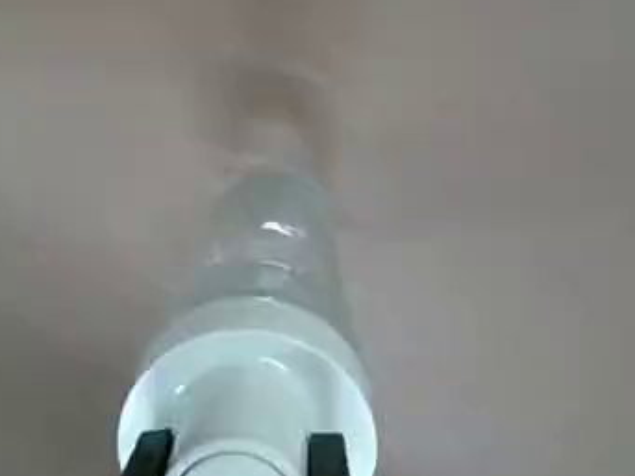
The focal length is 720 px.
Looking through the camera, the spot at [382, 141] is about 40.7 centimeters away.
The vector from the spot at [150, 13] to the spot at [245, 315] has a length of 26.8 centimeters.
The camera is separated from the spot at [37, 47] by 38.7 centimeters.
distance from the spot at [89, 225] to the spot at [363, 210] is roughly 16.2 centimeters
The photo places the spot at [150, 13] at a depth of 38.2 centimeters.
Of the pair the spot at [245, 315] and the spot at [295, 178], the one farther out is the spot at [295, 178].
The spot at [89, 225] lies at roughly 42.0 centimeters from the camera.
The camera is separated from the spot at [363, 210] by 42.0 centimeters.
